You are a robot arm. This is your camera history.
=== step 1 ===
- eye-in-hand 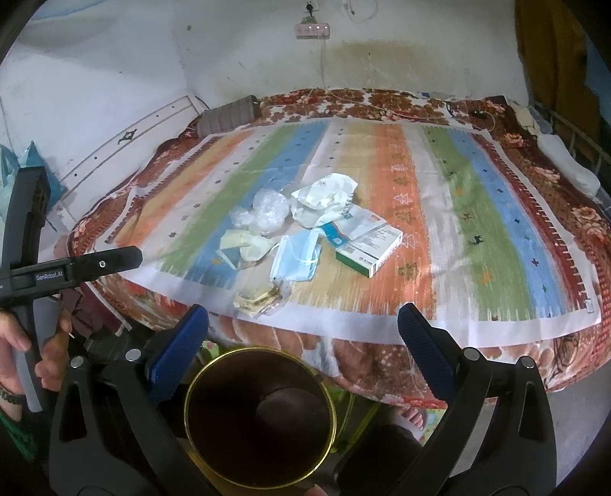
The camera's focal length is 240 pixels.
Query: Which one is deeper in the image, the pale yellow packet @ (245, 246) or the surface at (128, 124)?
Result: the surface at (128, 124)
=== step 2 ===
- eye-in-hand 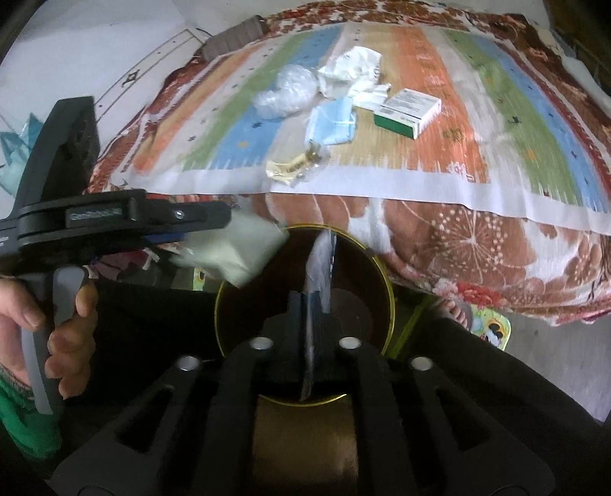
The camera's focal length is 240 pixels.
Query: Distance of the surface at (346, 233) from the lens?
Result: It's 30.5 cm away.
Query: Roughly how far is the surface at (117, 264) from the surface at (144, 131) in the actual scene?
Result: Roughly 51.4 cm.
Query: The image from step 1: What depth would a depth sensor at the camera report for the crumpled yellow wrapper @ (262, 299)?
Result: About 32.5 cm from the camera.
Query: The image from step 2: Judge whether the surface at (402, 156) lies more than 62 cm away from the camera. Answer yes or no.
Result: No.
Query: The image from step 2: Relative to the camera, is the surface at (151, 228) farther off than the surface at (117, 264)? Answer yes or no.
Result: No.
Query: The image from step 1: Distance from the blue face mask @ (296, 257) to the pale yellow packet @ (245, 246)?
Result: 8.3 cm or so.
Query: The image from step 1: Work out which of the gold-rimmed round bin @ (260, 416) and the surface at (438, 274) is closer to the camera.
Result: It's the surface at (438, 274).
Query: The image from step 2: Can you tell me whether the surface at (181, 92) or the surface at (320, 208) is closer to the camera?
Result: The surface at (320, 208), by the look of it.
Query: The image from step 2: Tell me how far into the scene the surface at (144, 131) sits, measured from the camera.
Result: Around 59.7 cm.
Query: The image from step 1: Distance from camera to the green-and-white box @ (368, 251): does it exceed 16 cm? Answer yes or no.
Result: Yes.
